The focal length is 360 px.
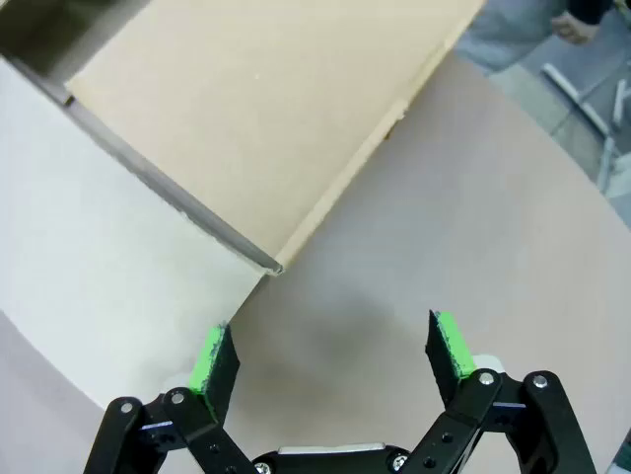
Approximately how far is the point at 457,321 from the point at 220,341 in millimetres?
198

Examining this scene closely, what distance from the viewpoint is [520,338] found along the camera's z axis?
272 mm

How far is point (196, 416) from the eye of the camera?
91 millimetres

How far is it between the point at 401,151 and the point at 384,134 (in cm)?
12.2

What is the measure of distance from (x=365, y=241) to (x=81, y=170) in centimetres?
19.3

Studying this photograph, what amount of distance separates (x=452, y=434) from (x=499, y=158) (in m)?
0.275

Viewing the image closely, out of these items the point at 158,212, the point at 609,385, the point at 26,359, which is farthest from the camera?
the point at 609,385

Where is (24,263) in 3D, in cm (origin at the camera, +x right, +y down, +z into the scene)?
(-15.2, 1.0, 14.4)

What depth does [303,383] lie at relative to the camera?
0.248 metres

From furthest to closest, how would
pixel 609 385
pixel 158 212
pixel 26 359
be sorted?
1. pixel 609 385
2. pixel 26 359
3. pixel 158 212

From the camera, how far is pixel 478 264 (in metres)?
0.274

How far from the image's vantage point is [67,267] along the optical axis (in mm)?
145

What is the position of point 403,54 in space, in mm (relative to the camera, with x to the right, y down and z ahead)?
(44, -95, 161)

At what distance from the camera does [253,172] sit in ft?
0.487

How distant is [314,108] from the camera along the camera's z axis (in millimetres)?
153

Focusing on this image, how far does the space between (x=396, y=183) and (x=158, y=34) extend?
0.196m

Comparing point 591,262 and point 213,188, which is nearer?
point 213,188

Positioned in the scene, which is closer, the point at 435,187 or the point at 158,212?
the point at 158,212

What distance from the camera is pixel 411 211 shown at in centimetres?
27.1

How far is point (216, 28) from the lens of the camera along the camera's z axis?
0.498 feet

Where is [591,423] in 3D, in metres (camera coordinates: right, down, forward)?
(0.298, 0.194, 0.274)

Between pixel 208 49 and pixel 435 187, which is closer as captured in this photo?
pixel 208 49

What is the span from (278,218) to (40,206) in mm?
122
